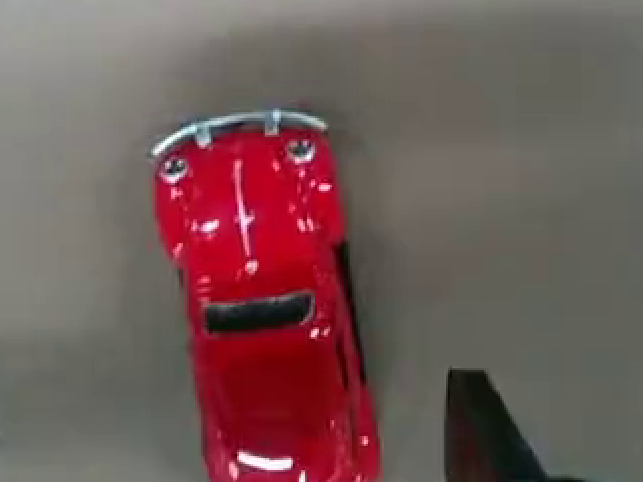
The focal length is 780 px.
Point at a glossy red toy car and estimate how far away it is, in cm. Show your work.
Position in the image: (244, 185)
Endpoints: (191, 339), (353, 311)
Size in the image = √((353 − 191)² + (339 − 311)²) = 164 px
Actual size ≈ 4.1 cm
Depth = focal length × actual size ÷ size in the image = 780 × 4.1 ÷ 164 = 19.5 cm
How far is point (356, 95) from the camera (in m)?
0.20
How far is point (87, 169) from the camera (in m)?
0.21
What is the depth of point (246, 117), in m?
0.20
